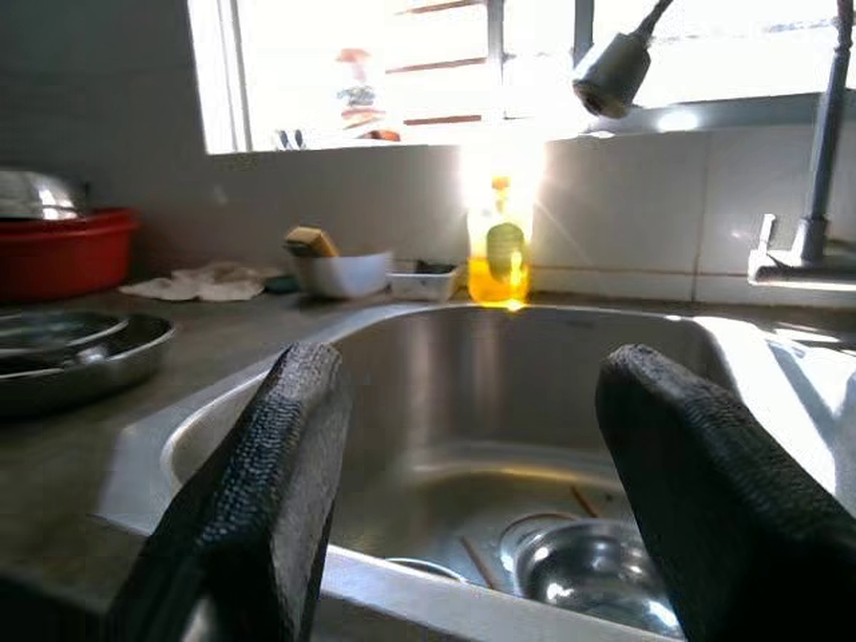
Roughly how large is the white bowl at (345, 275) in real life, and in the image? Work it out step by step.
True span ≈ 11.4 cm
Edges: (297, 279), (386, 273)
Apparent span = √((386 − 297)² + (279 − 273)²) = 89 px
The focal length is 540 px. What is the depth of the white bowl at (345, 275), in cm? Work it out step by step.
Depth = focal length × true span / apparent span = 540 × 11.4 / 89 = 69.2 cm
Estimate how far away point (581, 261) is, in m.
0.657
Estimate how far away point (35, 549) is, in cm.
22.6
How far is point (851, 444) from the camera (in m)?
0.397
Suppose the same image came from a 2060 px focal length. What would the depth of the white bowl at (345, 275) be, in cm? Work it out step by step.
Depth = focal length × true span / apparent span = 2060 × 11.4 / 89 = 263.9 cm
